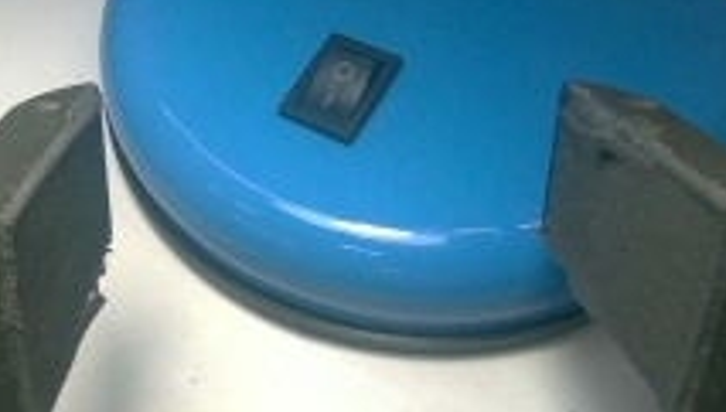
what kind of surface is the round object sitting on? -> it's sitting on a plain white surface.
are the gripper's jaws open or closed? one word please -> open
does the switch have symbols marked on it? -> yes, it has a circle and a line marked on it.
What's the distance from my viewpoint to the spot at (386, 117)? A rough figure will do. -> ~0.13 m
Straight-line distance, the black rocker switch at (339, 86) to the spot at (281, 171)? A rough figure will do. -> ~0.02 m
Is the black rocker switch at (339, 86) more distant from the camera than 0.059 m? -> yes
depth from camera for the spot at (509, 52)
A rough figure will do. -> ~0.14 m
